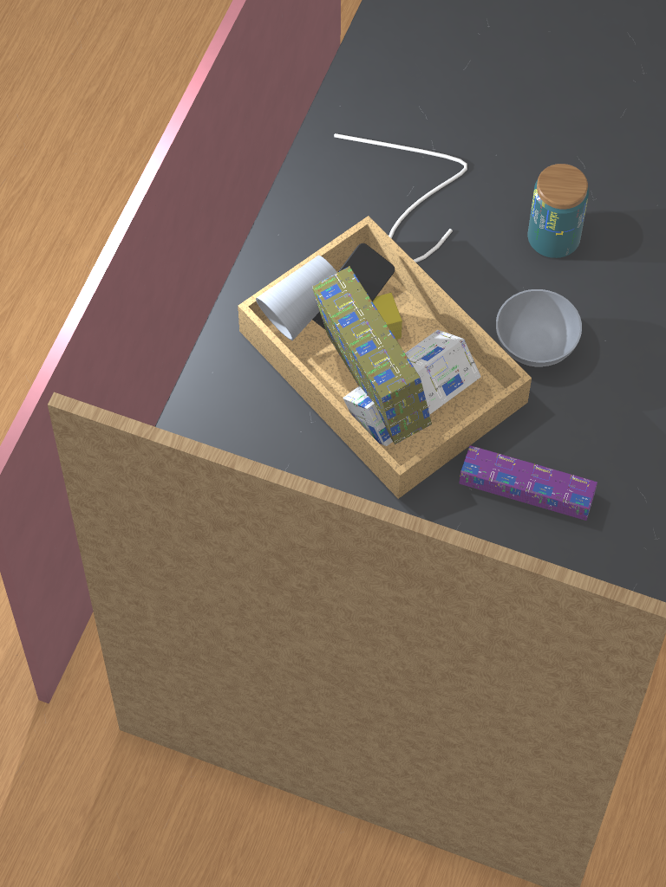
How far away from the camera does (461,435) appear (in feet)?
10.799

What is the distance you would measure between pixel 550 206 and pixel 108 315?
2.312 feet

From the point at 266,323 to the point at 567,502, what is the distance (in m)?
0.558

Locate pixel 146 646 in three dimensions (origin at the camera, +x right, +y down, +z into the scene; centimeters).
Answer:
(-29.2, 31.7, 345.7)

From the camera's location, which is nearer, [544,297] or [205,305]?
[544,297]

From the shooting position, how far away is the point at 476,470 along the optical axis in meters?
3.284

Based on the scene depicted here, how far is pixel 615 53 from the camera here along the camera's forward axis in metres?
3.706

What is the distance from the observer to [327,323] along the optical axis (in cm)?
330.4

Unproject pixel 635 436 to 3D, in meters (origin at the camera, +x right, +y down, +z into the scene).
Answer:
(0.458, -0.011, 3.356)

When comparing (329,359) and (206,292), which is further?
(206,292)

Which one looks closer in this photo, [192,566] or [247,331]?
[192,566]

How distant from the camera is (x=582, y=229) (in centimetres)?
348.4

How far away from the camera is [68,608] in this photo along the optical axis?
3.790m

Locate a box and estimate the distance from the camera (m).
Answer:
(372, 354), 3.183 m

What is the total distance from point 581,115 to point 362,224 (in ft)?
1.504

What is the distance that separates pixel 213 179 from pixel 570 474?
0.900 meters

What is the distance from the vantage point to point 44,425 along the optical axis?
3.322 metres

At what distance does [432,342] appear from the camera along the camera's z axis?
3.349 m
